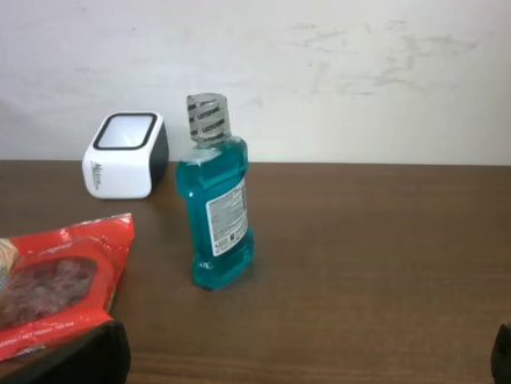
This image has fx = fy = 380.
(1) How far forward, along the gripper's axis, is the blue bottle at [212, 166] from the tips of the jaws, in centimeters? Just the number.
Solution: 21.4
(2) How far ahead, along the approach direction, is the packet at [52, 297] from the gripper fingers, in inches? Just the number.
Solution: 6.8
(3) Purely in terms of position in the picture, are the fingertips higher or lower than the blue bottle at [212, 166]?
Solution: lower
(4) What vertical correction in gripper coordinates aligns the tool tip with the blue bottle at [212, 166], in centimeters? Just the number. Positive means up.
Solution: -2.6
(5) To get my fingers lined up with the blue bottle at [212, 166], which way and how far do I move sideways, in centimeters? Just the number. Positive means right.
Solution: -7.8
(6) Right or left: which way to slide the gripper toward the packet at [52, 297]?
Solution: left
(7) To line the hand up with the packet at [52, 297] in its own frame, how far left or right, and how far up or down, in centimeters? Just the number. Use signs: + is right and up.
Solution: (-21.0, -12.5)
